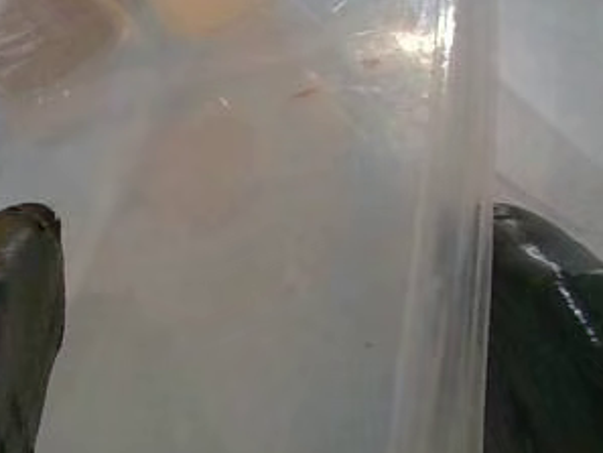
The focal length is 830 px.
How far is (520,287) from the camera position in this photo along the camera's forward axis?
8.3cm

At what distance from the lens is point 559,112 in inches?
5.71

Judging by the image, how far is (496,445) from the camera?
8.2 centimetres

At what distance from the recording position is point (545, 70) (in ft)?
0.504

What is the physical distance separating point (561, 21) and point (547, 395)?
0.105 meters

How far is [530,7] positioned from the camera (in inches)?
6.55

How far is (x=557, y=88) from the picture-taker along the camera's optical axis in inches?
5.87

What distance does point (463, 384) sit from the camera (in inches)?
3.44

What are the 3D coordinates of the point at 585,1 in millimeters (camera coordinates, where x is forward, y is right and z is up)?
(161, 53, 43)

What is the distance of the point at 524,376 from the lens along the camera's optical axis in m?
0.078

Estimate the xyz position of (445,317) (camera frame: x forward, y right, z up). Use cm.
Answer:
(9.4, 1.6, -1.0)
